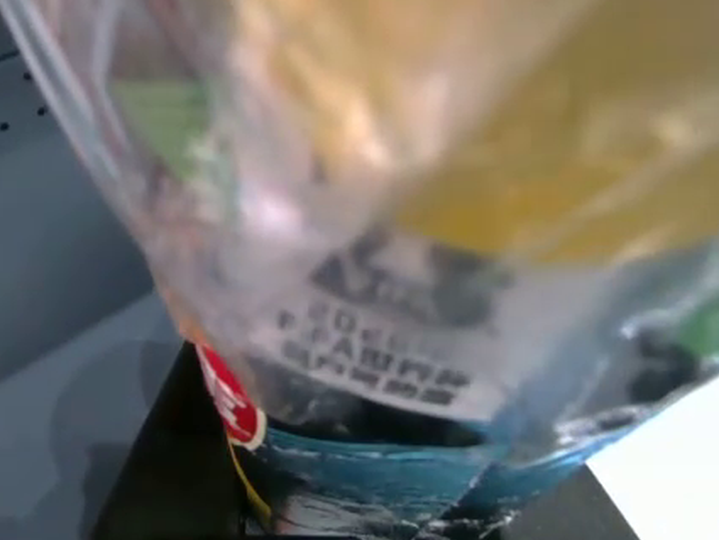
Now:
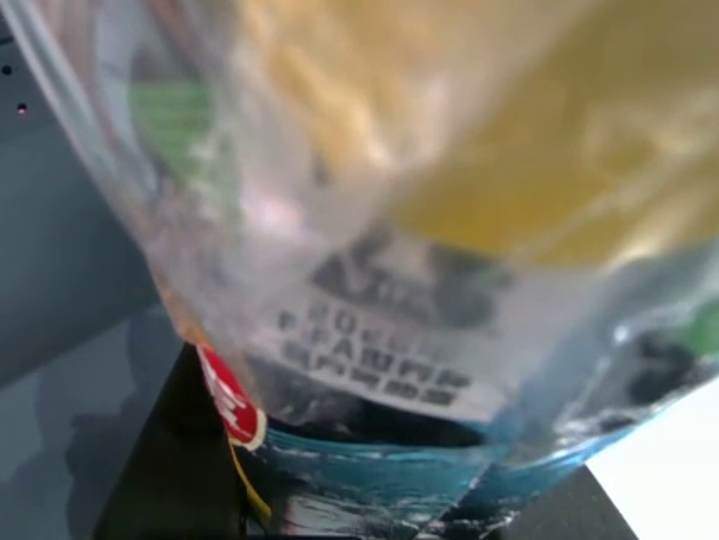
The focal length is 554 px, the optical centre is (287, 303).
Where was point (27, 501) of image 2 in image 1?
[18, 494]
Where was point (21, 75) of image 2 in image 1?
[3, 95]
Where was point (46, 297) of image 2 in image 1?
[33, 302]
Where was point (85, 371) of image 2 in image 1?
[71, 370]
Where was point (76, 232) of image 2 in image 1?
[61, 240]
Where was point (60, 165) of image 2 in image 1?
[44, 178]
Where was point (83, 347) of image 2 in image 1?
[69, 348]
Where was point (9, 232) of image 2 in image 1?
out of view
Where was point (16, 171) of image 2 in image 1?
[2, 186]
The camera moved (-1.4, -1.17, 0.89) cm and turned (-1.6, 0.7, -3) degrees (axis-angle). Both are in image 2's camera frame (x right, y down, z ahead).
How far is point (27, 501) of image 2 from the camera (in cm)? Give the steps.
In image 1: (18, 494)
Lens distortion: small
Corrected for the turn = (18, 494) rotated by (1.6, -0.7, 3) degrees = (3, 464)
Disparity in y = 464 - 501 = -37 px
Pixels from centre = 464 - 303 = 161 px
Depth = (focal length × move down - pixels from centre × move ahead) / disparity = (554 × (-1.17) - 161 × 0.89) / (-37) = (-648.18 - 143.29) / (-37) = -791.47 / (-37) = 21.4 cm
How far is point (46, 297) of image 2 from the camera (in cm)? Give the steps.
In image 1: (33, 302)
Lens distortion: small
Corrected for the turn = (33, 302) rotated by (1.6, -0.7, 3) degrees = (25, 273)
Disparity in y = 273 - 297 = -24 px
Pixels from centre = 273 - 303 = -30 px
Depth = (focal length × move down - pixels from centre × move ahead) / disparity = (554 × (-1.17) - (-30) × 0.89) / (-24) = (-648.18 - (-26.7)) / (-24) = -621.48 / (-24) = 25.9 cm
